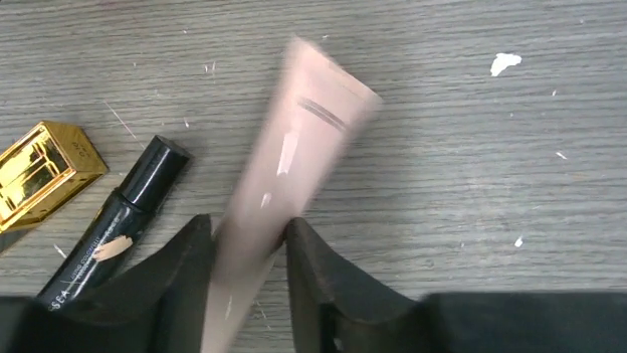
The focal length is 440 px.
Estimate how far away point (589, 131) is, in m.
0.15
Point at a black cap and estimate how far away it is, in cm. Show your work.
Position in the image: (144, 188)
Edges: (134, 203), (175, 144)
Span in the image = √((175 − 134)² + (203 − 144)²) = 72 px
Actual span ≈ 2.6 cm
Distance from the camera = focal length × actual span ÷ span in the image = 440 × 2.6 ÷ 72 = 15.9 cm
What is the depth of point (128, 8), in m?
0.17
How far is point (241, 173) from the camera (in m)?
0.16
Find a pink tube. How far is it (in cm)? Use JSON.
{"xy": [325, 103], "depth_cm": 13.9}
